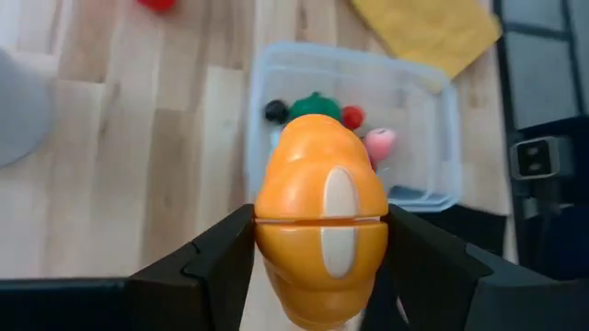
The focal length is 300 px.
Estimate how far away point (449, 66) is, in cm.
35.3
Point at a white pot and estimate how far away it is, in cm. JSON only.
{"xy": [25, 104], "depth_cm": 21.8}
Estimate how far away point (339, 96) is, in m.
0.32
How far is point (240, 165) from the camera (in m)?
0.28
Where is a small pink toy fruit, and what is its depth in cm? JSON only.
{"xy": [379, 139], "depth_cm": 29.1}
